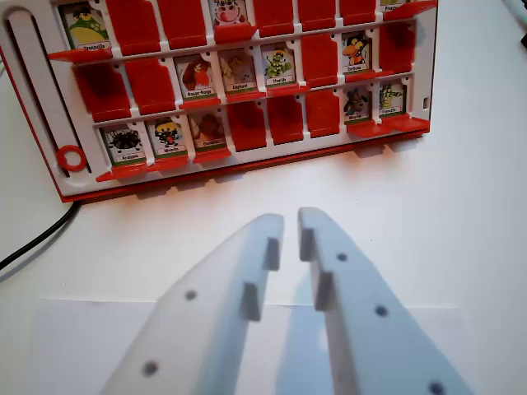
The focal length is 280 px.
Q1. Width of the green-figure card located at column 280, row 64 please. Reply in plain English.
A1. Around 0.023 m across.

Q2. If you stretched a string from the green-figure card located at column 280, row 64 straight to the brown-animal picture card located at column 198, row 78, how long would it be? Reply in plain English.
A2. roughly 0.063 m

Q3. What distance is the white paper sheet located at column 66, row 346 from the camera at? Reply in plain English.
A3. Estimated at 0.189 m.

